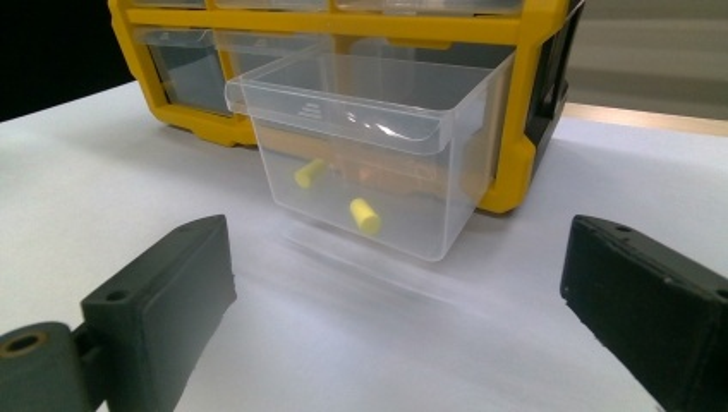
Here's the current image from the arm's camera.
Query: Can you measure the surface at 388,124 to the surface at 696,198?
A. 45.4cm
B. 23.7cm
Result: B
Query: For this image, determine the depth of the surface at 215,339.
A. 18.3cm
B. 36.3cm
Result: A
Query: Camera distance of the surface at 280,359?
A. 17.1cm
B. 9.2cm
Result: A
Query: How far does the surface at 388,124 lie from the point of view of this shot?
A. 14.3cm
B. 6.6cm
C. 65.8cm
D. 30.6cm
Result: A
Query: Which is the more faraway one, the surface at 574,93 or the surface at 620,318?
A. the surface at 620,318
B. the surface at 574,93
Result: B
Query: If I'm looking through this camera, how far away is the surface at 289,28?
A. 25.6cm
B. 14.2cm
C. 46.1cm
D. 83.1cm
Result: A
Query: does the surface at 696,198 exceed 20cm in distance from the camera
A. No
B. Yes
Result: B
